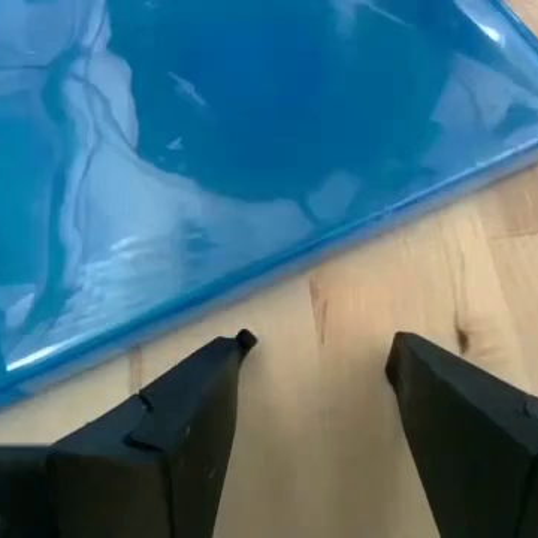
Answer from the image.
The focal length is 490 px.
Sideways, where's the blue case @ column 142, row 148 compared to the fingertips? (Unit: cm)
left by 4.4cm
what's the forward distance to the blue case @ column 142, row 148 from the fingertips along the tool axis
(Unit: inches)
1.2in
